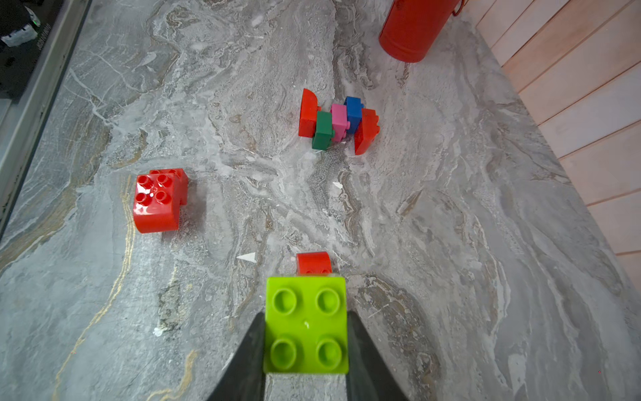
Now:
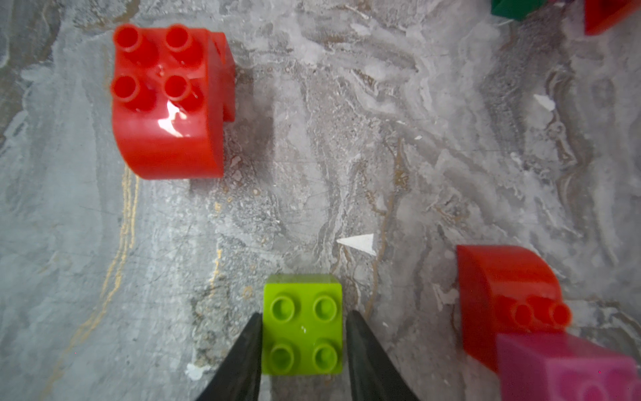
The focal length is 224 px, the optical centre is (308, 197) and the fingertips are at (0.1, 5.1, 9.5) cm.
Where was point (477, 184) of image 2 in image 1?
[306, 224]
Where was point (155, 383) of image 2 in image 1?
[136, 340]
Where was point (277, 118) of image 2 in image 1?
[208, 201]
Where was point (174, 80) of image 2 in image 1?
[160, 193]
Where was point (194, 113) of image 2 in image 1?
[166, 204]
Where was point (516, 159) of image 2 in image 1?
[324, 211]
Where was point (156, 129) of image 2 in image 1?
[149, 211]
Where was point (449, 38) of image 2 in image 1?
[292, 160]
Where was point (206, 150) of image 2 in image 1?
[171, 218]
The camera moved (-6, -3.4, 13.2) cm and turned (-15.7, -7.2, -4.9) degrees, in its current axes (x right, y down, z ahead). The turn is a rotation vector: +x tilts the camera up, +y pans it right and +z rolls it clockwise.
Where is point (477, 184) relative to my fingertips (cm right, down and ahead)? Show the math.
In image 1: (306, 224)
Lens distortion: small
With the camera's turn undone = (306, 224) rotated by (15.7, 7.2, 4.9) degrees = (335, 163)
Shift in x = 335 − 477 = -142 px
Pixels from centre = 335 − 308 = 27 px
Depth = (focal length × move right − pixels from centre × move ahead) / shift = (224 × (-6) − 27 × 13.2) / (-142) = (-1344 − 356.4) / (-142) = -1700.4 / (-142) = 12.0 cm
Right of the camera = (x − centre x) × depth / focal length = (477 − 308) × 12.0 / 224 = 9.1 cm
Down from the camera = (y − centre y) × depth / focal length = (184 − 197) × 12.0 / 224 = -0.7 cm
From the fingertips = (right, down, depth) − fingertips = (9.1, -0.7, 12.0) − (0.1, 5.1, 9.5) = (9.0, -5.8, 2.5) cm
Would closing now pinch that exact spot? no
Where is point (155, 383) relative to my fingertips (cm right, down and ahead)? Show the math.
In image 1: (136, 340)
Lens distortion: small
With the camera's turn undone = (136, 340) rotated by (15.7, 7.2, 4.9) degrees = (185, 247)
Shift in y = 247 − 383 = -136 px
Pixels from centre = 247 − 197 = 50 px
Depth = (focal length × move down − pixels from centre × move ahead) / shift = (224 × (-3.4) − 50 × 13.2) / (-136) = (-761.6 − 660) / (-136) = -1421.6 / (-136) = 10.5 cm
Right of the camera ≈ -7.2 cm
Down from the camera ≈ 8.1 cm
From the fingertips = (right, down, depth) − fingertips = (-7.2, 8.1, 10.5) − (0.1, 5.1, 9.5) = (-7.3, 3.0, 1.0) cm
Would closing now pinch that exact spot? no
